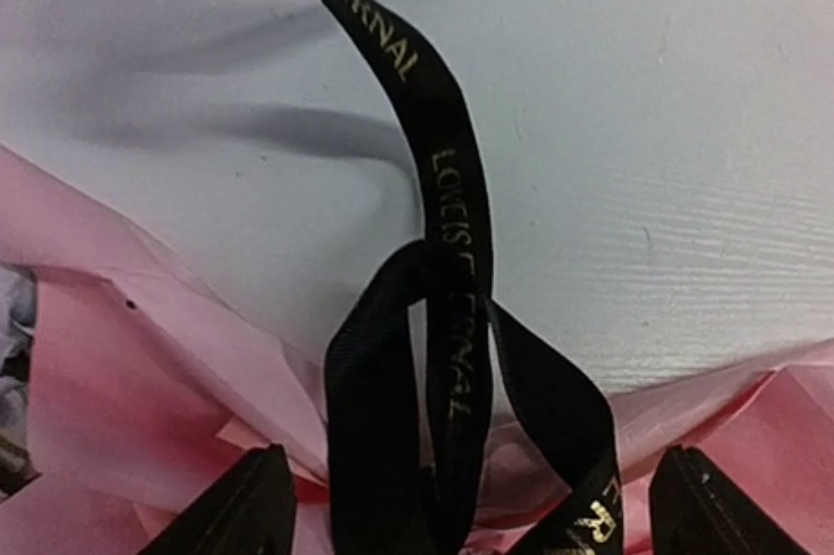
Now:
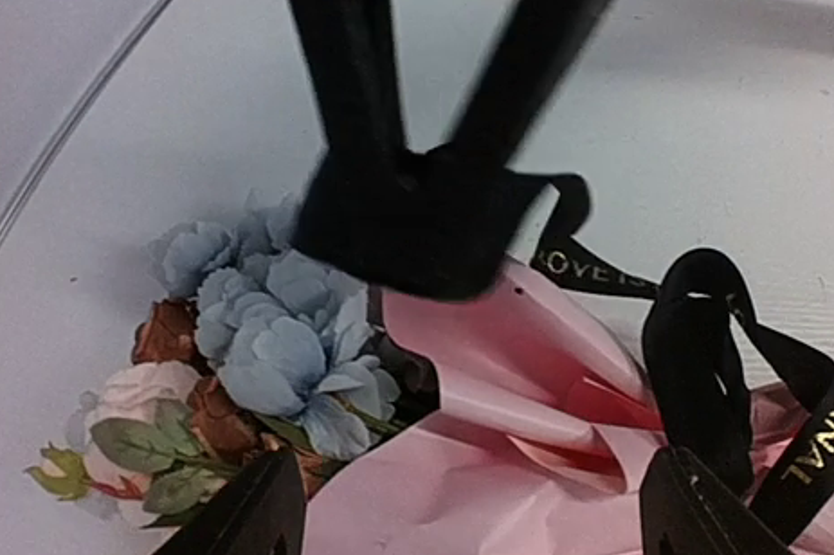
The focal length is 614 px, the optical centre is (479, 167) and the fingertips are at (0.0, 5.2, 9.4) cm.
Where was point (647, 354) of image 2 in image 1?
[329, 386]
